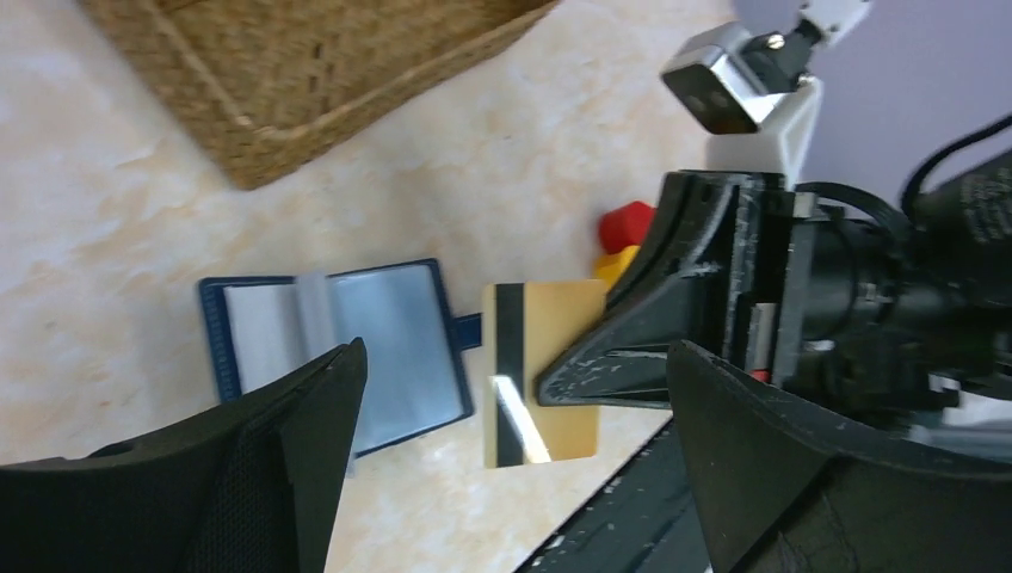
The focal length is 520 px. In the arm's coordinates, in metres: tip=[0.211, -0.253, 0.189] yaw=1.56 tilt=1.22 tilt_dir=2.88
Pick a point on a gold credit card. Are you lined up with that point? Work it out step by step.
Gold credit card: pixel (536, 313)
Where the gripper would land if lowered vertically: (339, 391)
Gap right in the image ≈ 0.045 m
Gap up in the image ≈ 0.027 m
Image right, in the arm's axes = (cos(yaw), sin(yaw)) = (cos(1.56), sin(1.56)) = (0.011, 1.000)
Image up, in the arm's axes = (-sin(yaw), cos(yaw)) = (-1.000, 0.011)
Move = gap right · image right + gap up · image up = 0.045 · (0.011, 1.000) + 0.027 · (-1.000, 0.011) = (-0.027, 0.045) m
Goal = tip + move = (0.211, -0.253) + (-0.027, 0.045) = (0.184, -0.208) m
Distance to move = √((-0.027)² + 0.045²) = 0.052 m
Lined up (within 0.02 m)? 0.052 ≥ 0.02, so no
